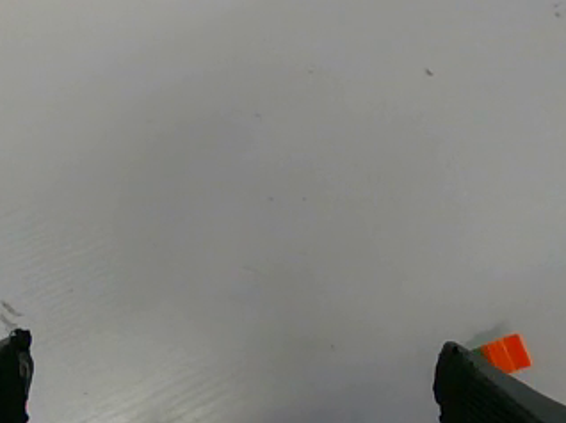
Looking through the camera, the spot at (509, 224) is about 34.6 cm away.
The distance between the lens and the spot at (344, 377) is 31.6 cm.
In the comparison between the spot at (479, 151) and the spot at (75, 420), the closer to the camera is the spot at (75, 420).
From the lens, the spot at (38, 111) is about 34.5 cm away.
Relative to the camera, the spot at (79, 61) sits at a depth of 35.5 cm.
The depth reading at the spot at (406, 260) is 33.6 cm.
